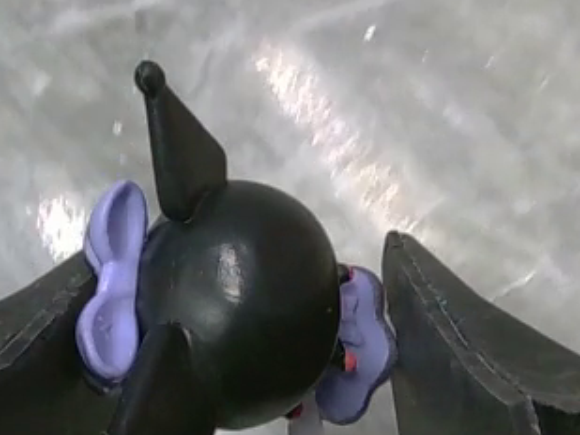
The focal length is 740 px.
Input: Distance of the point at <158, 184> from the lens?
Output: 110 mm.
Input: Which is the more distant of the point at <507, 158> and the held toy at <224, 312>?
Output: The point at <507, 158>.
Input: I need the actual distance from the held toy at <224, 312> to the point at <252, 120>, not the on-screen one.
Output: 144 mm.
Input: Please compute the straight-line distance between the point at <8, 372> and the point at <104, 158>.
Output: 168 mm.
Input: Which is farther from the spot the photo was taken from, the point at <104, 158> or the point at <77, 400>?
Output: The point at <104, 158>.
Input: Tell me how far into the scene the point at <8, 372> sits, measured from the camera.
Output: 83 mm.
